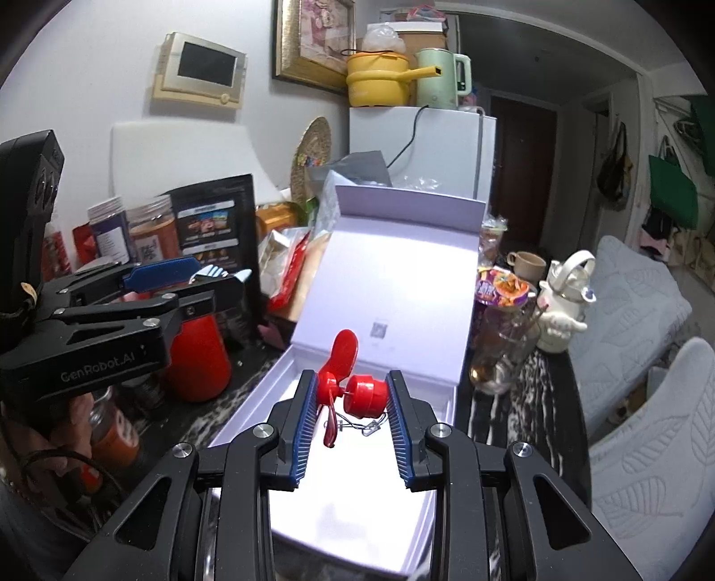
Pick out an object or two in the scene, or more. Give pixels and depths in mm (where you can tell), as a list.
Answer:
- red container [197, 358]: 302 mm
- open box [358, 492]: 242 mm
- small red fan [353, 389]: 107 mm
- glass [501, 358]

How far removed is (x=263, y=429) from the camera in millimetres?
77

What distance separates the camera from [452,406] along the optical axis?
0.284 meters

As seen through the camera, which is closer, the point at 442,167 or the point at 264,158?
the point at 264,158

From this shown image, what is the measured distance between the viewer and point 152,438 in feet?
0.879

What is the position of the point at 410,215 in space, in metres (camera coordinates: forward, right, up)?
(0.390, 0.087, 0.134)

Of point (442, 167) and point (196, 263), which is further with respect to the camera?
point (442, 167)

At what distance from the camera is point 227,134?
0.478m

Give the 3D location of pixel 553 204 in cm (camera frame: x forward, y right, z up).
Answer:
(264.3, 257.1, 127.7)

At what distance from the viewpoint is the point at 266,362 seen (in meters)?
0.411

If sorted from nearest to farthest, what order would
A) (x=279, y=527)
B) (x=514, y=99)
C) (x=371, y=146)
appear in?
(x=279, y=527) < (x=371, y=146) < (x=514, y=99)

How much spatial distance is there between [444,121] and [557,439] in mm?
891

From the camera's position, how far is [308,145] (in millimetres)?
533

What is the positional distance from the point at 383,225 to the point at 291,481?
0.385m

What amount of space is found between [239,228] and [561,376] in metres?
0.567

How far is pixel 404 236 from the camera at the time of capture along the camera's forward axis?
389 millimetres

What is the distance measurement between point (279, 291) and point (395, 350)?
0.628 ft

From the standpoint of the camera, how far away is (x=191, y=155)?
41.2 centimetres
